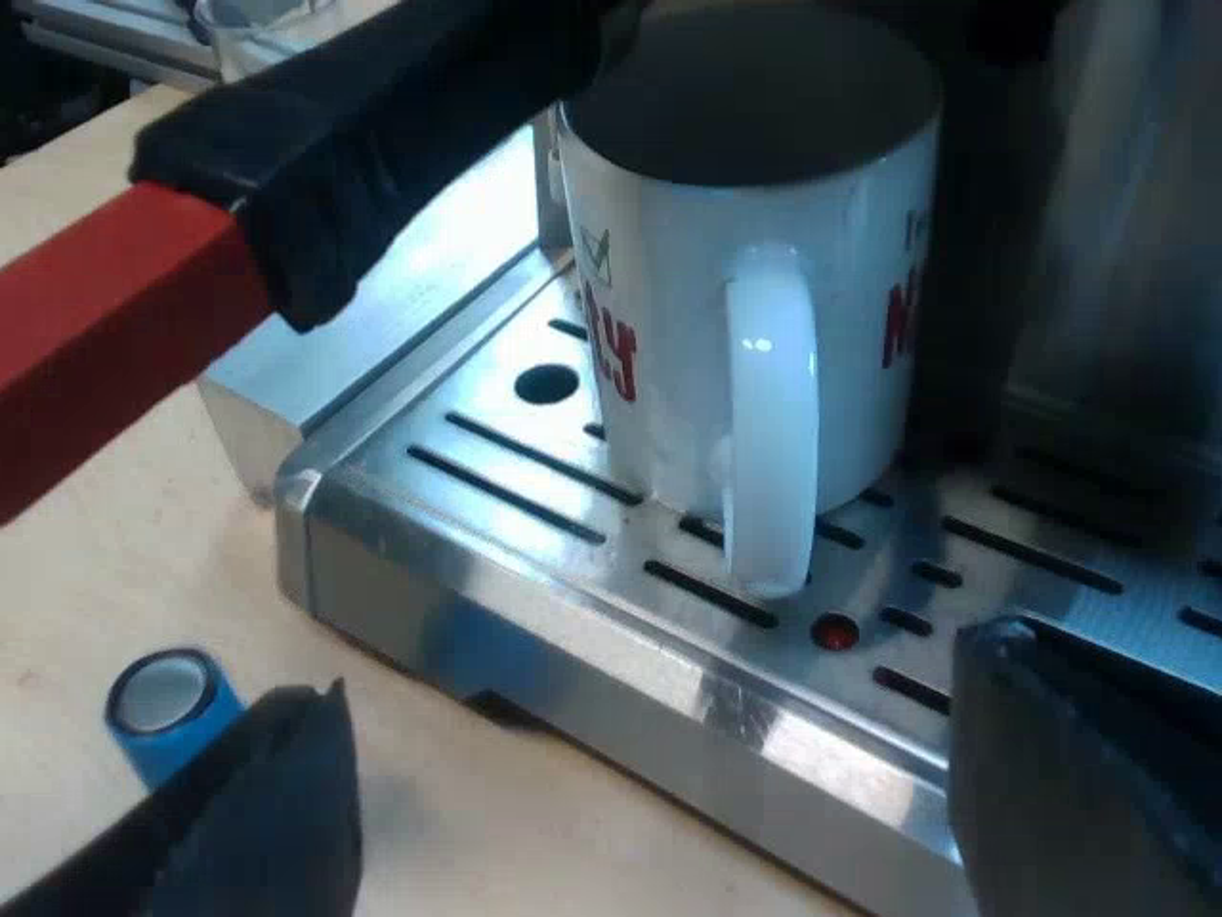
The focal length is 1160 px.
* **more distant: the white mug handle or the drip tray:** The drip tray.
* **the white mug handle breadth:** 0.6 inches.
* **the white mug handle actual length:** 2.7 inches.
